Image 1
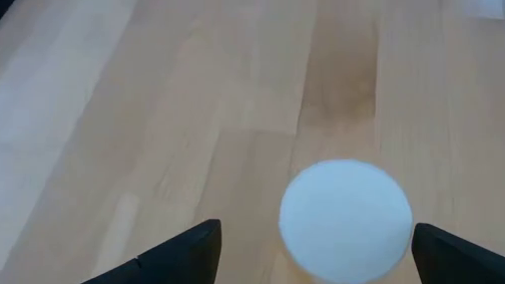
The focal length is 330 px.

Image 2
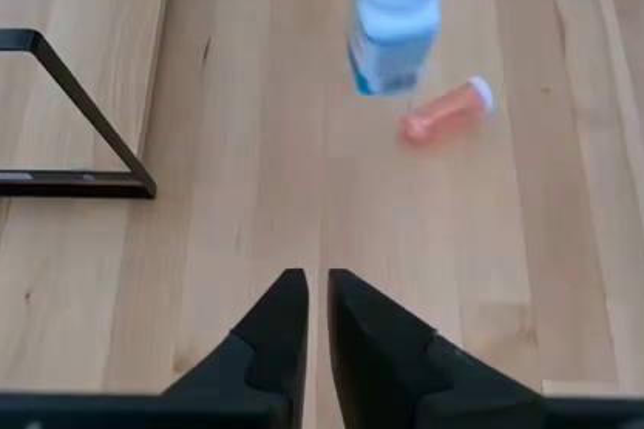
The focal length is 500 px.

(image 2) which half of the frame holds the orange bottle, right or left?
Right
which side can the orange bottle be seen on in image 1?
Right
